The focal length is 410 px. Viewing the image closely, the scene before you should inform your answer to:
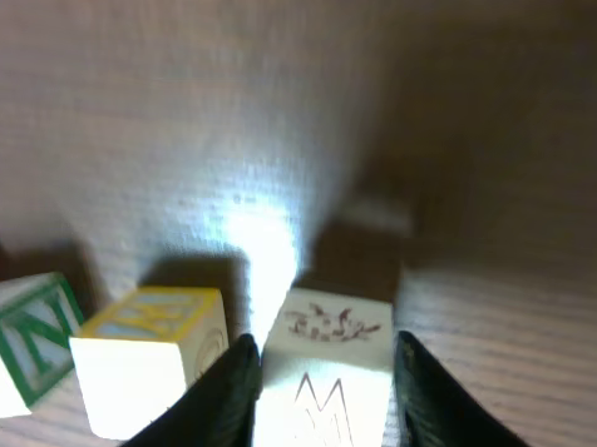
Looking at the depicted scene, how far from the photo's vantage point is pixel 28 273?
139 mm

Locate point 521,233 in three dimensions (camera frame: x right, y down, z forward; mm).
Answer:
(59, 3, 104)

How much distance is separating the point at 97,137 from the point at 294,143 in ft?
0.190

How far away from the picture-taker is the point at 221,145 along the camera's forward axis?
11.3 centimetres

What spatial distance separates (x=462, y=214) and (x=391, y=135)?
28mm

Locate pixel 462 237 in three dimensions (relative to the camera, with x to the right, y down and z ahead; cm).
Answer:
(4.4, 0.4, 10.8)

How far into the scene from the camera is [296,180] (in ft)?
0.367

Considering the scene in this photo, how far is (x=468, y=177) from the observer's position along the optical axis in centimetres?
10.3

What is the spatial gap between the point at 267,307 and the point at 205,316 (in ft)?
0.064

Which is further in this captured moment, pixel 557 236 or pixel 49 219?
pixel 49 219

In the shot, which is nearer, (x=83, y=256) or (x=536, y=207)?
(x=536, y=207)

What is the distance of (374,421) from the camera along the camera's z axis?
91 millimetres

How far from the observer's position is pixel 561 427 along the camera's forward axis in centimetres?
11.8

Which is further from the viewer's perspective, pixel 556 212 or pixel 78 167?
pixel 78 167

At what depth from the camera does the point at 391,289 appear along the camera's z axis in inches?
4.56

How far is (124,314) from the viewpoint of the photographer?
0.115m

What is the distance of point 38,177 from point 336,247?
0.093 metres

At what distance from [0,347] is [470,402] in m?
0.118

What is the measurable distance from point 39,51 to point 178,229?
0.062 metres

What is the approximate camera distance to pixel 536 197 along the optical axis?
101 mm

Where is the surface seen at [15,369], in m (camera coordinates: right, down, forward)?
(-0.077, 0.040, 0.115)
